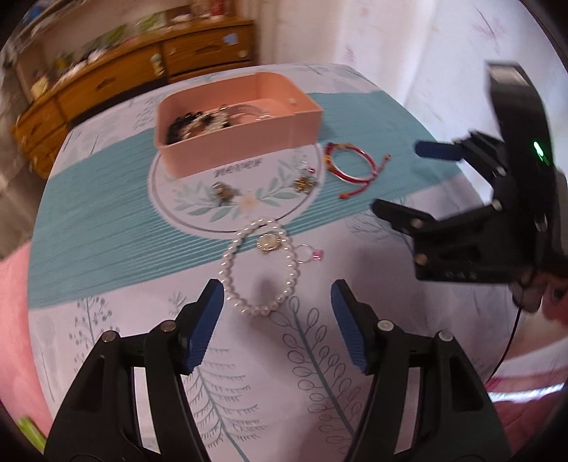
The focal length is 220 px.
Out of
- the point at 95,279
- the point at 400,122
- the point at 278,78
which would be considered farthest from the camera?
the point at 400,122

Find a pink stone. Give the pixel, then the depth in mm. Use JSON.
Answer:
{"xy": [316, 254], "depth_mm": 183}

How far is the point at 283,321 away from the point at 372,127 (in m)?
0.293

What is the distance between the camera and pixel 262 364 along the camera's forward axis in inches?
5.39

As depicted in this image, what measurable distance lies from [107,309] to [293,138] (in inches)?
10.37

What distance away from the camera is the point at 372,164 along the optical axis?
0.789 feet

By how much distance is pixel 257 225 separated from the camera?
0.193 m

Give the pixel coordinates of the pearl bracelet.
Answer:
(259, 267)

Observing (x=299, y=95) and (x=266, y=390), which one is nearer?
(x=266, y=390)

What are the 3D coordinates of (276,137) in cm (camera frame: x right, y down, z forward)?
(-0.1, -9.3, 22.5)

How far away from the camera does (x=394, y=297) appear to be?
0.165 metres

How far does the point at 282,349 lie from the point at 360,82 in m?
0.494

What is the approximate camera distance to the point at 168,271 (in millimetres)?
168

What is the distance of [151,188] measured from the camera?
0.211m

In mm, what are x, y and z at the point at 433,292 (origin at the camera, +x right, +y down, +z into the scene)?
(153, 68, 166)

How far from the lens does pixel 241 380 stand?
0.129m

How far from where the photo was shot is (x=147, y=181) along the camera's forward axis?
216mm

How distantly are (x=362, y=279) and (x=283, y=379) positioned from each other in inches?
4.12

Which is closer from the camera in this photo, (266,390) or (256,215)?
(266,390)
